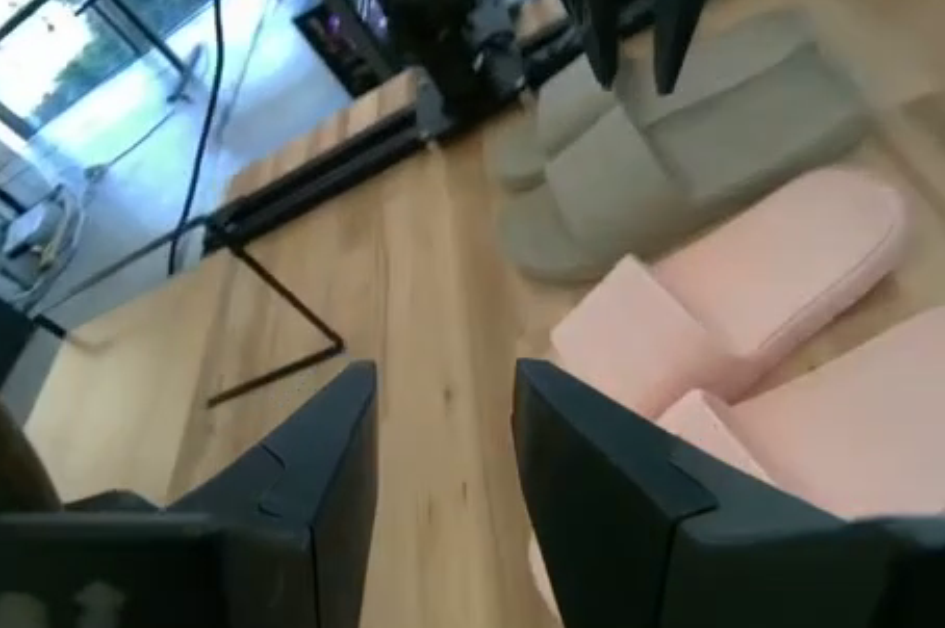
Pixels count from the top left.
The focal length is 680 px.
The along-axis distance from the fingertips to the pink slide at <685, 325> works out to 22.5 cm.
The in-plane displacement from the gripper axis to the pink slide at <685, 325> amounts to 14.5 cm right and 9.0 cm down.
